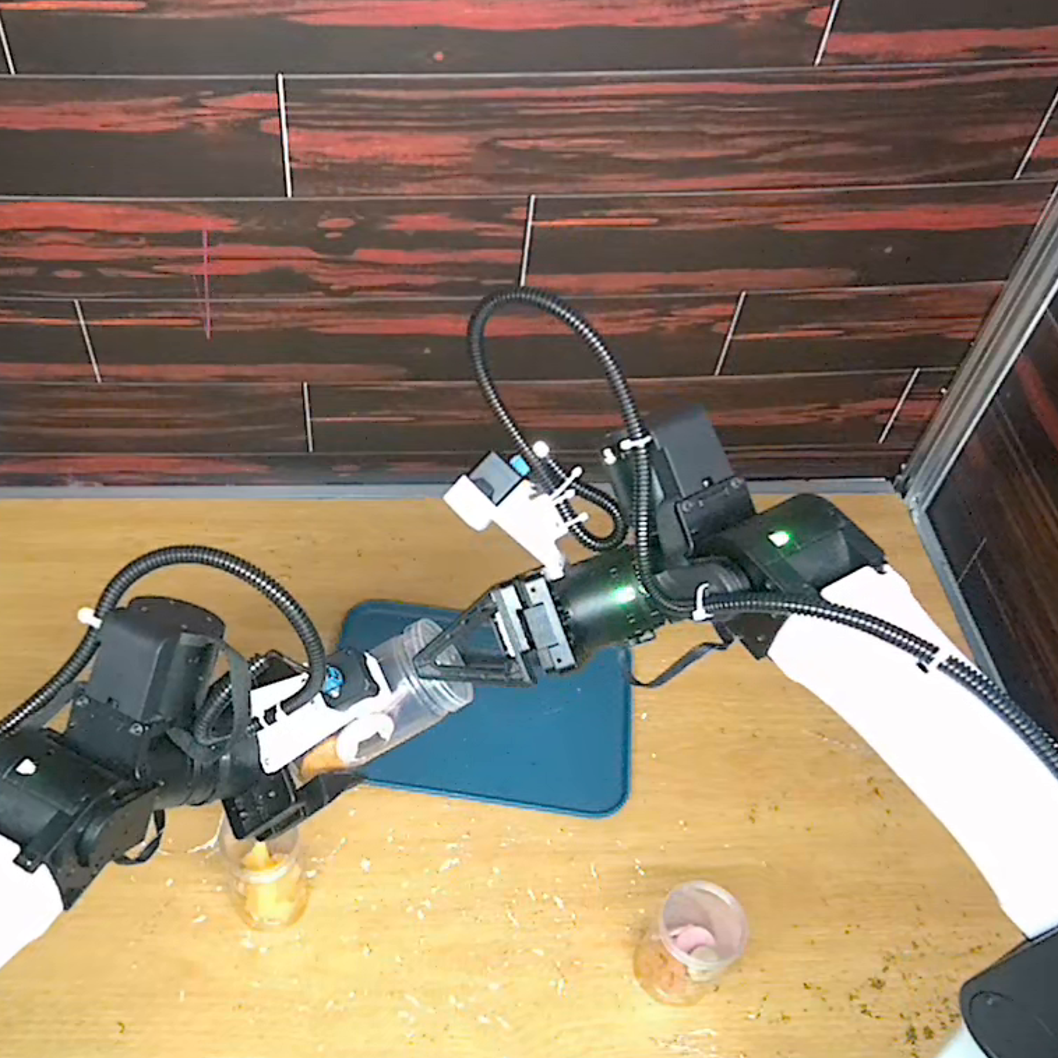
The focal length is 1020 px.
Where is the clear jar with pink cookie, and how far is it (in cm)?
(698, 942), 83.7 cm
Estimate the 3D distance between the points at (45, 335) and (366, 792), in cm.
58.0
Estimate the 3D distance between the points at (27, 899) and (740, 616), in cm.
38.6
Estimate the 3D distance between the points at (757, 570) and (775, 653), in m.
0.05
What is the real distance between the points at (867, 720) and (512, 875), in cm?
46.9
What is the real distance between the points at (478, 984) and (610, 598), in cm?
40.8
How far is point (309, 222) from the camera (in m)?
0.97
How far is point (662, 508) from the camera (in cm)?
60.2
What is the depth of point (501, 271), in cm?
100.9
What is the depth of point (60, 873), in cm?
50.1
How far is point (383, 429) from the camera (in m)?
1.16
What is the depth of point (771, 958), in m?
0.88
